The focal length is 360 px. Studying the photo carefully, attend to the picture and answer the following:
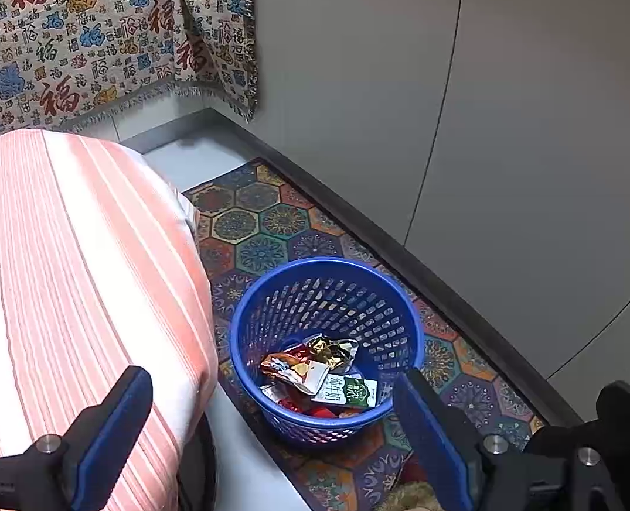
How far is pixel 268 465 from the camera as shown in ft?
1.786

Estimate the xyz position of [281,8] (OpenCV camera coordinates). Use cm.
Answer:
(-5.5, -54.0, 64.2)

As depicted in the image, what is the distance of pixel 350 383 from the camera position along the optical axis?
568 millimetres

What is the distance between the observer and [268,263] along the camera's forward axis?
831 millimetres

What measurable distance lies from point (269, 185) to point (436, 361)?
0.662 meters

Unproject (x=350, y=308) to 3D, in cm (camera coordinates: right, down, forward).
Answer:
(5.9, 8.7, 58.7)

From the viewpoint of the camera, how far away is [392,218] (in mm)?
744

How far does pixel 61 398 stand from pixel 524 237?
0.604 meters

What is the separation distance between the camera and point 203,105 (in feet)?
3.752

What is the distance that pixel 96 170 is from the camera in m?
0.298

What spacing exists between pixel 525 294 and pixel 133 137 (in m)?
1.183

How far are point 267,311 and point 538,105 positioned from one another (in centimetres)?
49.6

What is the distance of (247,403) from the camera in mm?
621

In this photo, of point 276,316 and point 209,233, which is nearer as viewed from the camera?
point 276,316

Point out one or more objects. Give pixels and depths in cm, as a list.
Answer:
- collected wrappers [316,378]: 54.2 cm
- patterned rug [266,229]: 90.8 cm
- blue basket [327,346]: 61.8 cm
- striped-cloth worktop [2,311]: 18.8 cm

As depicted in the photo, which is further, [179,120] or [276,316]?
[179,120]

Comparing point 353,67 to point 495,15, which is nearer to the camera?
point 495,15

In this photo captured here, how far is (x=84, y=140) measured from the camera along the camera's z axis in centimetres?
34.7
